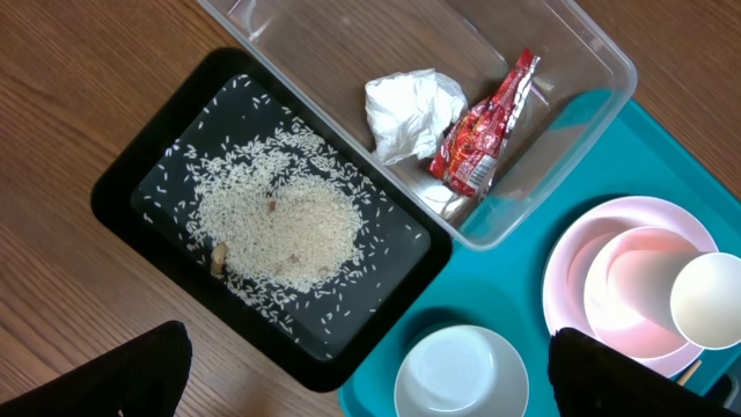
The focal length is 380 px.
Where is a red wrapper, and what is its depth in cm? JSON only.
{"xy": [464, 162], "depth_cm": 32.8}
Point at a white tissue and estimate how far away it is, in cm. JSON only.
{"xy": [415, 100], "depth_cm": 31.0}
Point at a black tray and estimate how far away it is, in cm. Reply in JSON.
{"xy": [132, 178], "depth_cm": 34.0}
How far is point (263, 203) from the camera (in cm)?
35.4
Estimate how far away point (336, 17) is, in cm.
35.3
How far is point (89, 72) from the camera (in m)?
0.344
